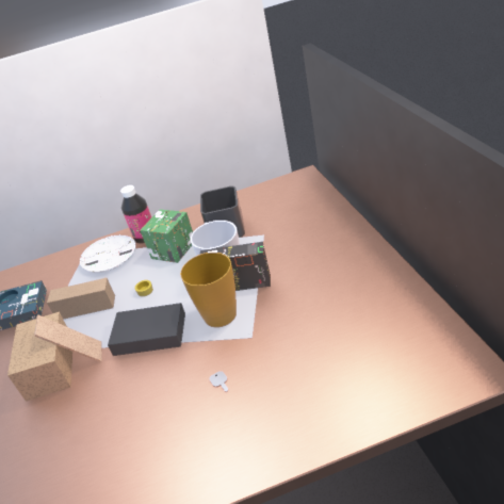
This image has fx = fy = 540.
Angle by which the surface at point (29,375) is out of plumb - 1 degree
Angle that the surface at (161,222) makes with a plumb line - 90 degrees
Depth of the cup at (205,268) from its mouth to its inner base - 0.113 meters
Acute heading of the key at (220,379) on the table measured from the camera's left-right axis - 60 degrees
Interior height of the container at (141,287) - 0.013 meters
